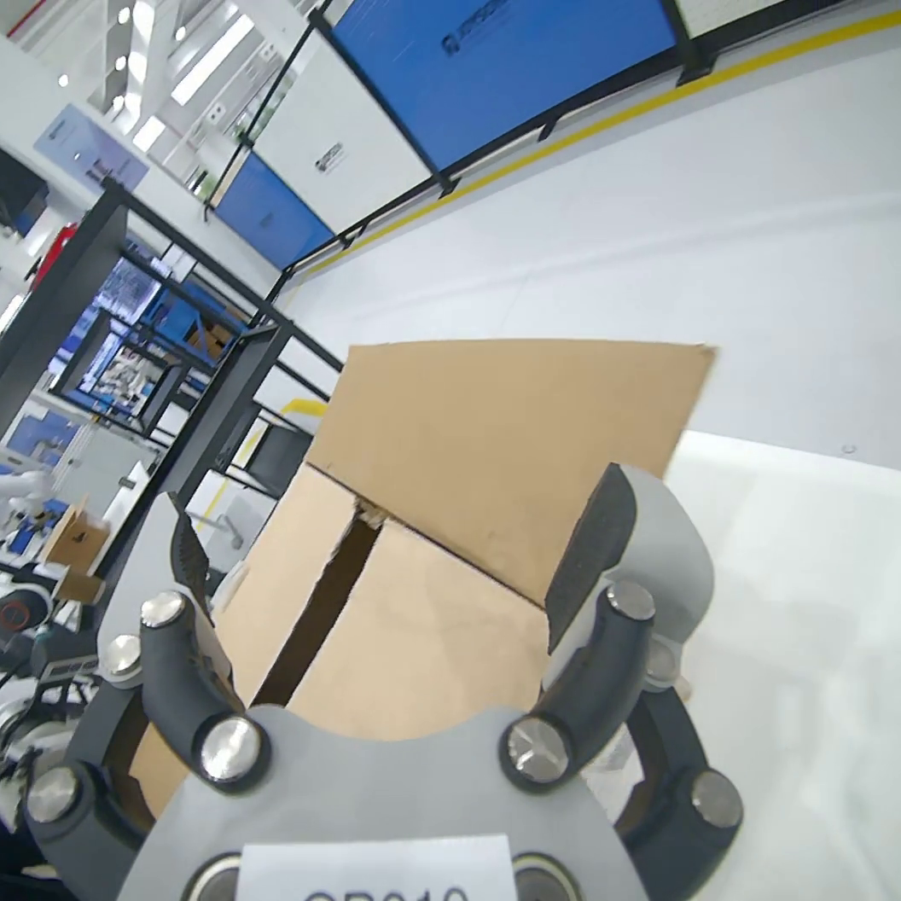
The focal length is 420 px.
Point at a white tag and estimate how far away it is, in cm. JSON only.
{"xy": [433, 868], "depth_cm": 4.9}
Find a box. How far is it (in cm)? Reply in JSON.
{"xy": [387, 611], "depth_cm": 21.8}
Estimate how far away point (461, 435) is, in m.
0.247
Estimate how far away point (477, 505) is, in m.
0.218
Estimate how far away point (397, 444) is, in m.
0.293
